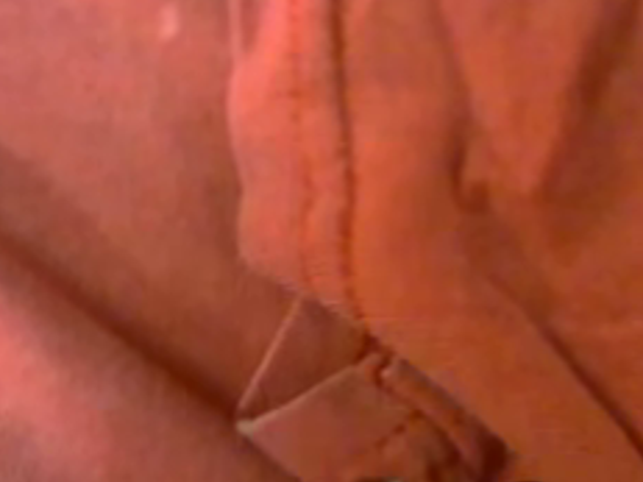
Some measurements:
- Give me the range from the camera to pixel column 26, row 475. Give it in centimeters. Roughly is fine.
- about 10 centimeters
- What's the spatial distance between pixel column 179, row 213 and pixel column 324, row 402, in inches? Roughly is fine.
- about 1 inch
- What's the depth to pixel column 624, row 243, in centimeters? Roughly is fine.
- about 11 centimeters
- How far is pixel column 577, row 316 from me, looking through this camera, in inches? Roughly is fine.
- about 4 inches
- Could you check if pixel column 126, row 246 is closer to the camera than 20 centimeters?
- yes
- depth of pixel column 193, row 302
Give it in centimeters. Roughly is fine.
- about 11 centimeters
